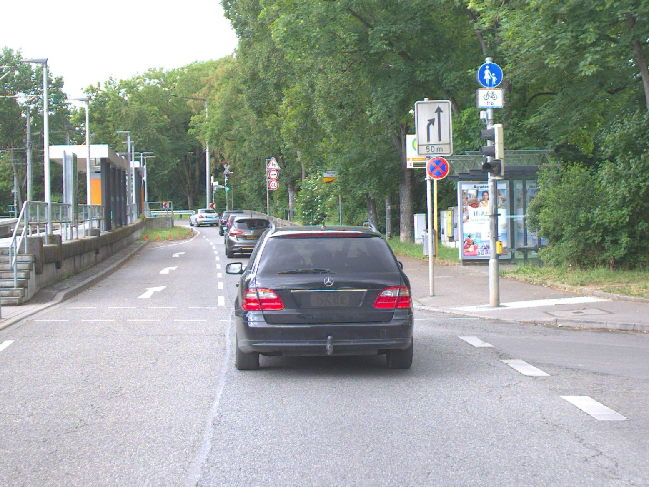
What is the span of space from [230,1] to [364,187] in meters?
11.9

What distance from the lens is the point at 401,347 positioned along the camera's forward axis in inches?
522

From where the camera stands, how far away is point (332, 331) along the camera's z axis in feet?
42.8

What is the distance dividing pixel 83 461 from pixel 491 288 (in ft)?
65.3

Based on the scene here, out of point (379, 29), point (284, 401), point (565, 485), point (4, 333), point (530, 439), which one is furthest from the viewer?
point (379, 29)

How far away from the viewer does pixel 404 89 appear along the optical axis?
42.3 m

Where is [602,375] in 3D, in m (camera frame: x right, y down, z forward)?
(2.75, 1.29, 14.15)

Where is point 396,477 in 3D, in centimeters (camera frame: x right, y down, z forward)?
(43, 137, 843)

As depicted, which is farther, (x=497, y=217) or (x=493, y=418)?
(x=497, y=217)

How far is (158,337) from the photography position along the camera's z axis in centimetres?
1848

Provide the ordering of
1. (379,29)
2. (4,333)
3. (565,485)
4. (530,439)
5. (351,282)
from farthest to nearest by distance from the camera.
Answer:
1. (379,29)
2. (4,333)
3. (351,282)
4. (530,439)
5. (565,485)

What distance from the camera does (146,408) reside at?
37.9 ft

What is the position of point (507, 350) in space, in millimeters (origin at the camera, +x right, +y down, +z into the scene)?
(2146, 1251, 16764)

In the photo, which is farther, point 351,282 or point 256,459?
point 351,282

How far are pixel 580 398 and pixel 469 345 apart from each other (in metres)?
5.61

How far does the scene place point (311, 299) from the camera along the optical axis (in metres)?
13.0

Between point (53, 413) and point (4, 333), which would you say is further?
point (4, 333)

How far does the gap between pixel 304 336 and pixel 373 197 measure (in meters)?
48.7

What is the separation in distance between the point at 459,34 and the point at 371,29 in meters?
2.59

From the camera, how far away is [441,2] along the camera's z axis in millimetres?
40693

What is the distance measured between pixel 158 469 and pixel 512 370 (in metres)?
6.76

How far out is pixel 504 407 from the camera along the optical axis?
458 inches

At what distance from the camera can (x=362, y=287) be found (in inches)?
517
